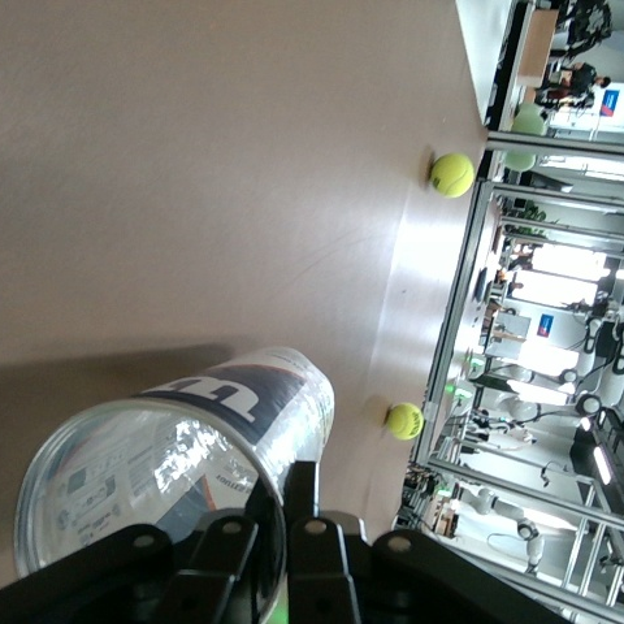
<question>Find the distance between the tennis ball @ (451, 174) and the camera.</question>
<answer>769mm</answer>
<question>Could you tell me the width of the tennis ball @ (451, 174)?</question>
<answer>70mm</answer>
